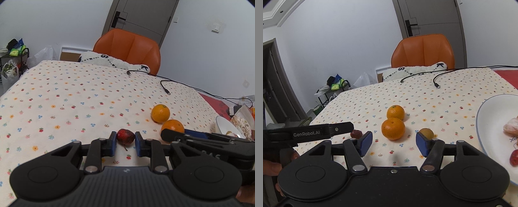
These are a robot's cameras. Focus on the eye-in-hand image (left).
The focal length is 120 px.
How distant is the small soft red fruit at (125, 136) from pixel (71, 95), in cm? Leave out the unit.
14.3
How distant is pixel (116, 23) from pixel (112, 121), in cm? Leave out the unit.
153.5
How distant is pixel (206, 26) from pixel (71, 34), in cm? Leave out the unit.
161.8
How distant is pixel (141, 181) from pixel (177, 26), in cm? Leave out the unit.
180.2
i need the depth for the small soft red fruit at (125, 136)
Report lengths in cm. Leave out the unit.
14.9
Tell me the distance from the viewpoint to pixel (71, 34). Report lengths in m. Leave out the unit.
1.199
